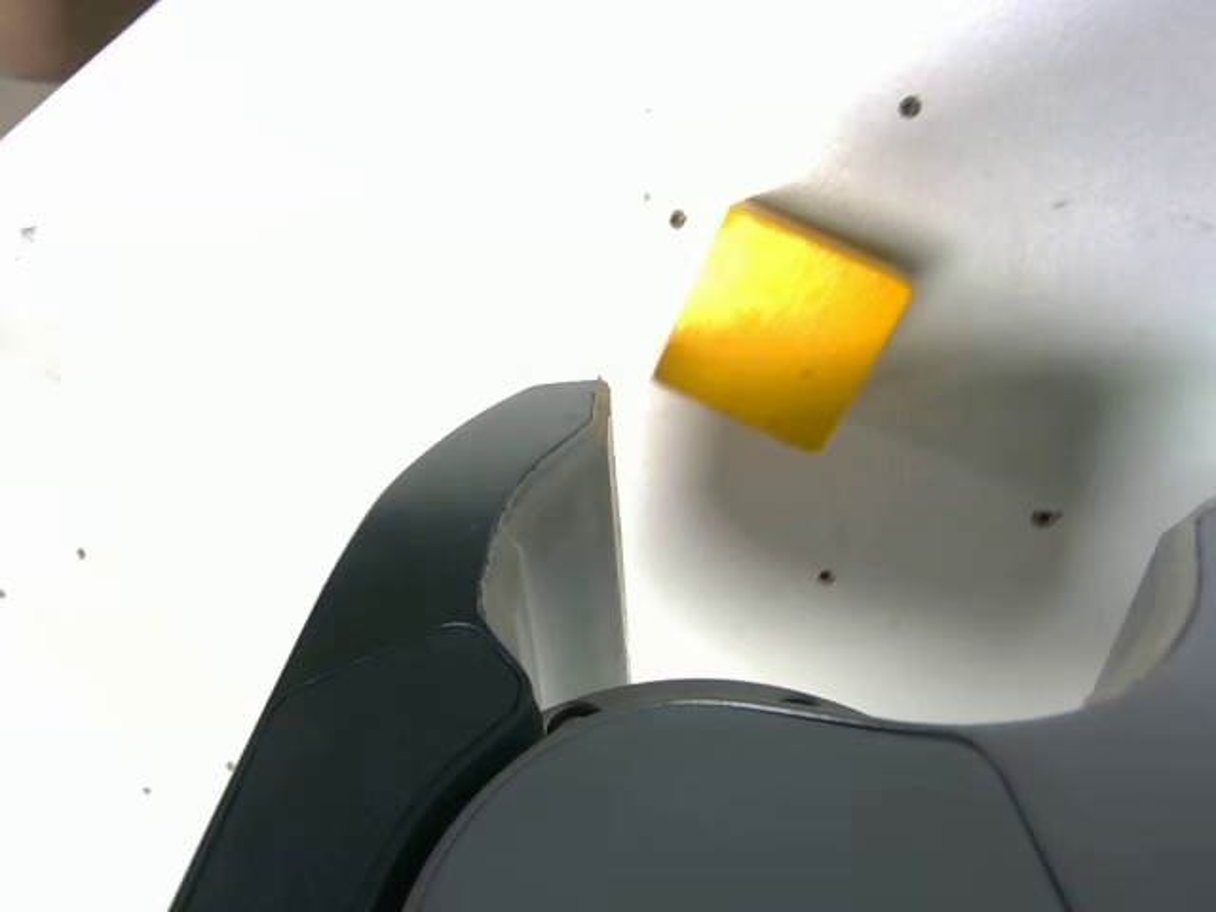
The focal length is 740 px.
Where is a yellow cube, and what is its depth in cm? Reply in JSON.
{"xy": [783, 325], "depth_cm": 15.1}
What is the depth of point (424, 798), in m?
0.060
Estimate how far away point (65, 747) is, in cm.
34.0
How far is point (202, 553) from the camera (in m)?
0.272
